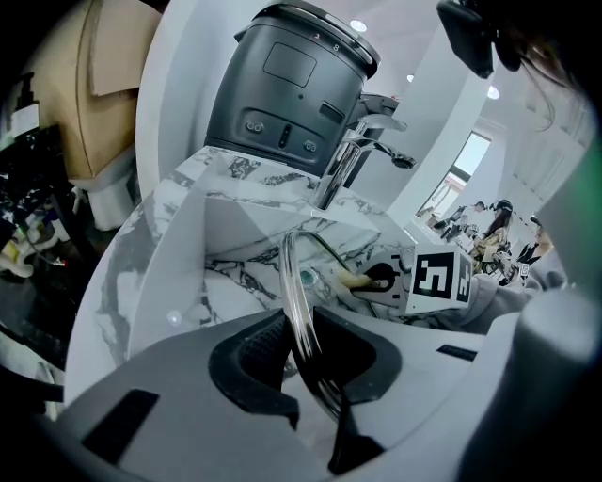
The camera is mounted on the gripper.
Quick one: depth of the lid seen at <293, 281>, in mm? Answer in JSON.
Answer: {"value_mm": 105}
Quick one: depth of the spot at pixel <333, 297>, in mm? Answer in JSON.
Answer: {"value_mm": 289}
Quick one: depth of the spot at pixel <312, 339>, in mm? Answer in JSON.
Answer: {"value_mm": 89}
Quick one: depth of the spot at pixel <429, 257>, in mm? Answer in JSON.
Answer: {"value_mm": 140}
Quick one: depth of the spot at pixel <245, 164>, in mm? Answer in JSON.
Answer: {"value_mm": 219}
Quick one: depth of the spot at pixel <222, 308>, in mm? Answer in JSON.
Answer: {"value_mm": 190}
